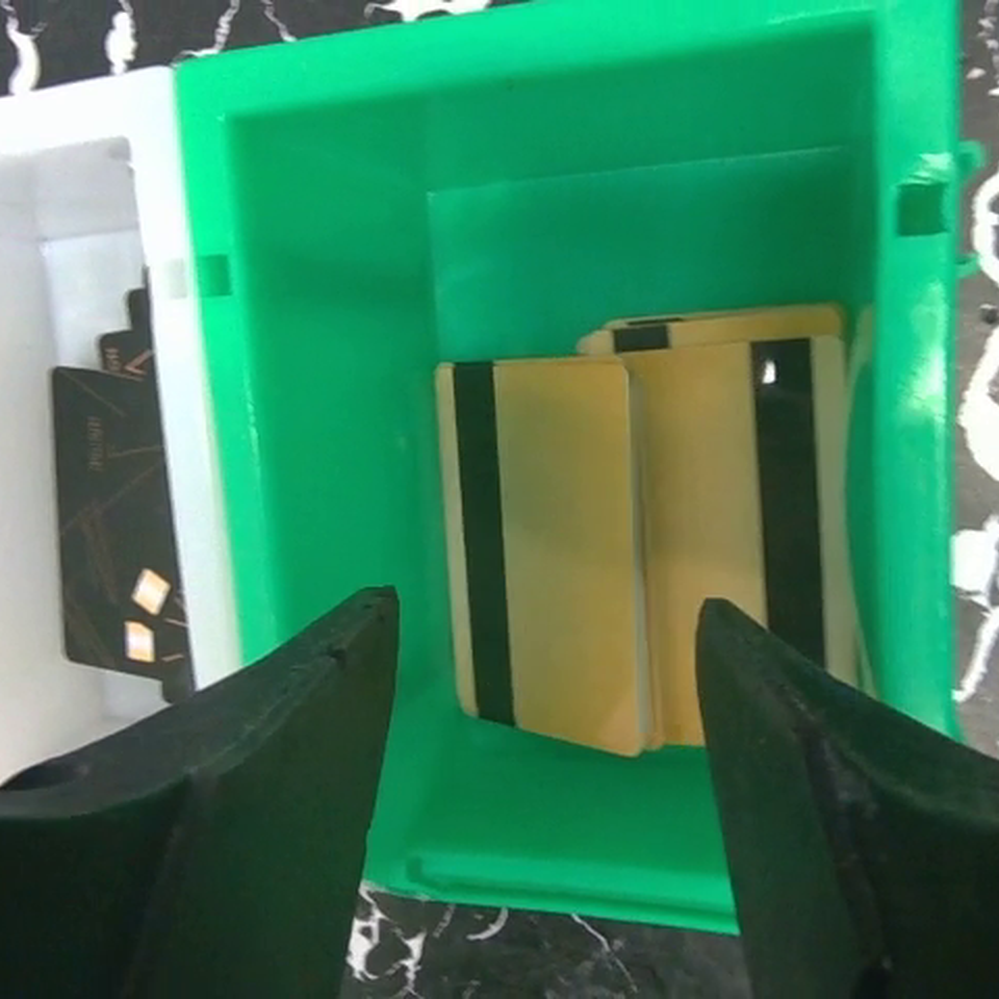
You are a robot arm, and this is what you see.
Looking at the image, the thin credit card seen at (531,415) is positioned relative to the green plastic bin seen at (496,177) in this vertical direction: down.
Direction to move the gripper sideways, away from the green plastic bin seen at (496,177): right.
